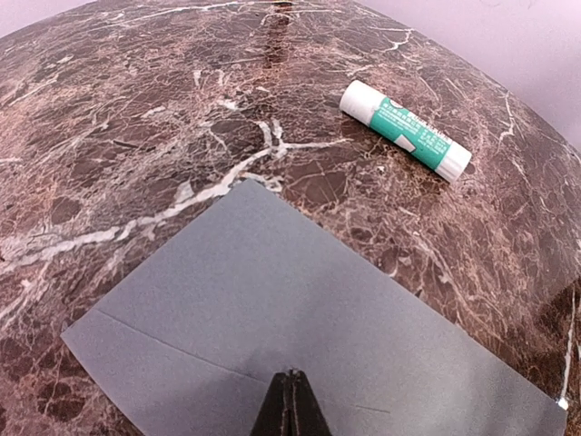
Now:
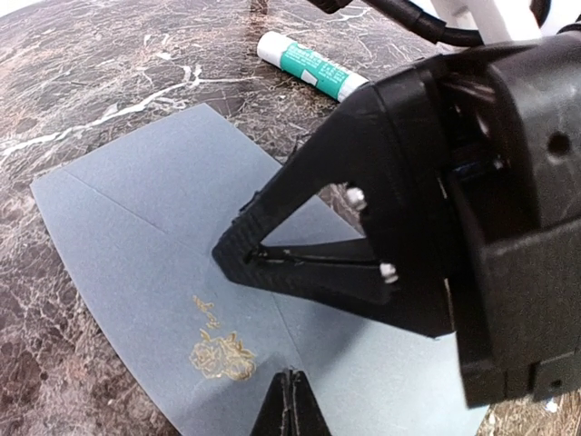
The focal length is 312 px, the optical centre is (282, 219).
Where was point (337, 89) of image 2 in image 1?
[437, 161]
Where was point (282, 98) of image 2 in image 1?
[382, 171]
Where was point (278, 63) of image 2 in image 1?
[367, 121]
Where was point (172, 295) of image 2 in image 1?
out of view
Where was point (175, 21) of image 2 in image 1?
[224, 51]
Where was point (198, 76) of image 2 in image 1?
[281, 139]
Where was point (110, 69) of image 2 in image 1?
[163, 123]
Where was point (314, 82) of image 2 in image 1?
[411, 149]
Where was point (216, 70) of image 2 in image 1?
[299, 129]
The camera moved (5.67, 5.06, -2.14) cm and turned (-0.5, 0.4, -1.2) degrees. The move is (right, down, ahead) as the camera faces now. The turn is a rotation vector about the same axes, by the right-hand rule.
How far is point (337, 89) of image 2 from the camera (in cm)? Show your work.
Match in image 1: (437, 161)
Lens distortion: too large to triangulate
Depth ≈ 19.1 cm
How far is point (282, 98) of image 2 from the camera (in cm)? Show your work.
Match in image 1: (382, 171)
Lens distortion: too large to triangulate
Depth ≈ 19.3 cm
